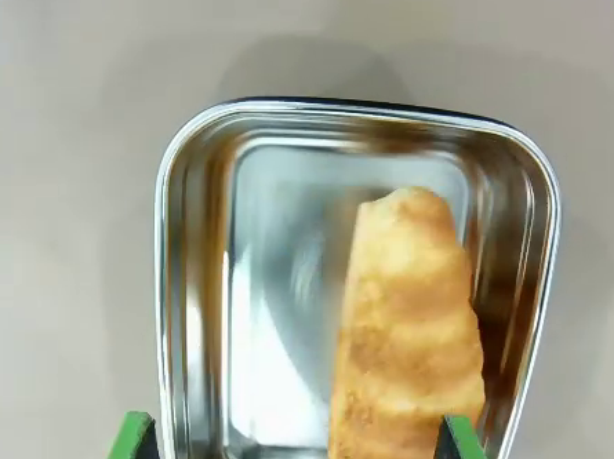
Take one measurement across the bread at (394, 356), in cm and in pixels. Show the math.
Physical span: about 5.0 cm
Edges: (337, 350), (481, 367)
Span in pixels = sqrt((481 - 337)^2 + (367 - 350)^2) = 145 px
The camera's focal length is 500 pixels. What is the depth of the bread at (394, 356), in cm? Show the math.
Depth = focal length * physical span / span in pixels = 500 * 5.0 / 145 = 17.2 cm
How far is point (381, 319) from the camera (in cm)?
15.9
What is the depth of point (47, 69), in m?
0.186
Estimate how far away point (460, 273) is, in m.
0.160
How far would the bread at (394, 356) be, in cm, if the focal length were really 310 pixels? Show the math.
Depth = focal length * physical span / span in pixels = 310 * 5.0 / 145 = 10.7 cm
